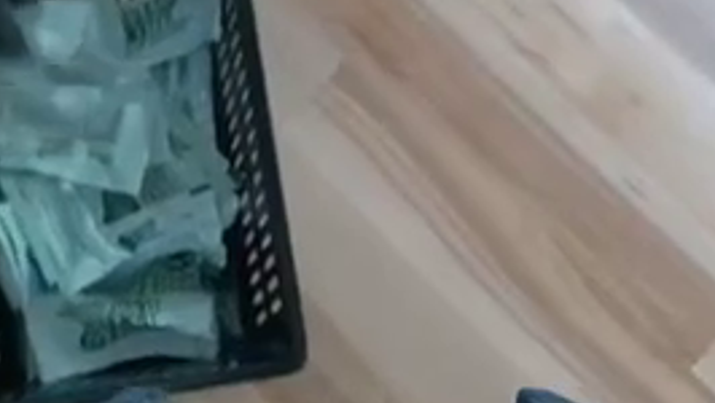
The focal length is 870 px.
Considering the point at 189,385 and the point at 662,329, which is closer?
the point at 189,385

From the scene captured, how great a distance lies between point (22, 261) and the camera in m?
0.28

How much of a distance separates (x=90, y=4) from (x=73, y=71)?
0.02 m

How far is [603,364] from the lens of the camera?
1.056 feet

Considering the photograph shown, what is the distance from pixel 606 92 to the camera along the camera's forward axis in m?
0.35

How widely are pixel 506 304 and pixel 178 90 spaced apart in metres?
0.14

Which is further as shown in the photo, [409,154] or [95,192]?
[409,154]

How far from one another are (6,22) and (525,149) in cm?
19.3

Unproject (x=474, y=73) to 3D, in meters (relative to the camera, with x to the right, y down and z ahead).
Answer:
(0.043, -0.048, 0.345)

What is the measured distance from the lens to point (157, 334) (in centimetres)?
28.2

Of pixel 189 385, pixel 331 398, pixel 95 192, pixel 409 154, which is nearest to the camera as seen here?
pixel 189 385

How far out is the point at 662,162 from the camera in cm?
34.5

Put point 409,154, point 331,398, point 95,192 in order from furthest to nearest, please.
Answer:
point 409,154 → point 331,398 → point 95,192

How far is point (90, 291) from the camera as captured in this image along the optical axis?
28.0cm

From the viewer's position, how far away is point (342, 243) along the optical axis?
0.32 metres

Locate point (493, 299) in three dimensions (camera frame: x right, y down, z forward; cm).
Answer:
(4.8, 3.6, 32.3)

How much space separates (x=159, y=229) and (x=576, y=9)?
187 mm

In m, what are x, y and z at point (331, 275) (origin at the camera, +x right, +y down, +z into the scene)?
(-0.010, 0.027, 0.317)

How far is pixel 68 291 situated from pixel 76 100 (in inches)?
2.53

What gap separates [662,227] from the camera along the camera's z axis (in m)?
0.34

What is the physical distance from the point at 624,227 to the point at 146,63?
0.18 m

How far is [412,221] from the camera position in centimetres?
32.7
